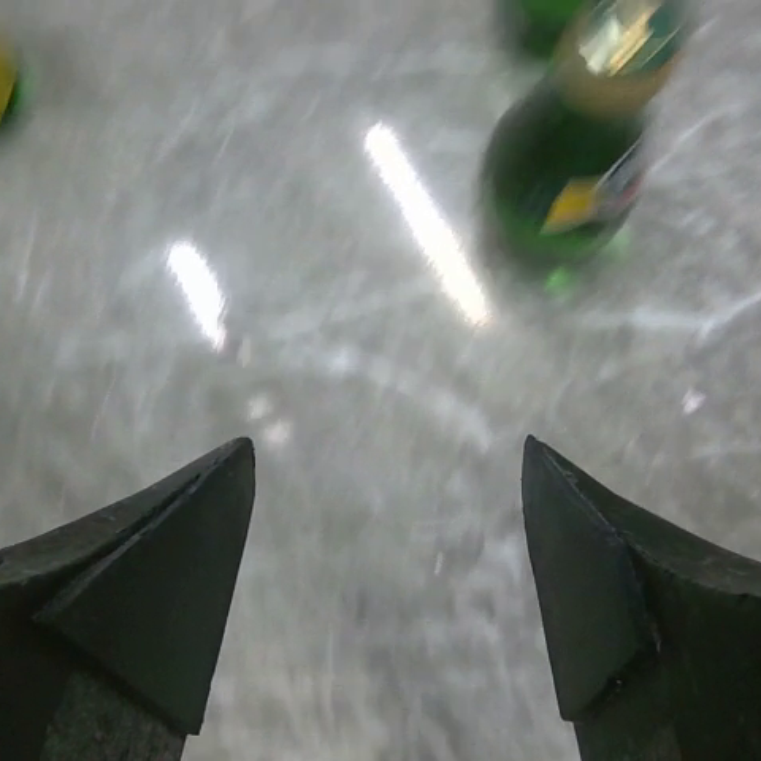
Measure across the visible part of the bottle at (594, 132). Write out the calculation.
Real span ≈ 4.6 cm
Edge pixels: (517, 104), (642, 150)
Span in the image = √((642 - 517)² + (150 - 104)²) = 133 px
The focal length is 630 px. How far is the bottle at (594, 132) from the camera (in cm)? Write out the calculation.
Depth = focal length · real span / span in the image = 630 · 4.6 / 133 = 21.8 cm
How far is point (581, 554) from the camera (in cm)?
9.5
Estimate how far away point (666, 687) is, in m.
0.064
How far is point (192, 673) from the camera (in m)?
0.109
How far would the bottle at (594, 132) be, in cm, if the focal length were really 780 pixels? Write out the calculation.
Depth = focal length · real span / span in the image = 780 · 4.6 / 133 = 27.0 cm
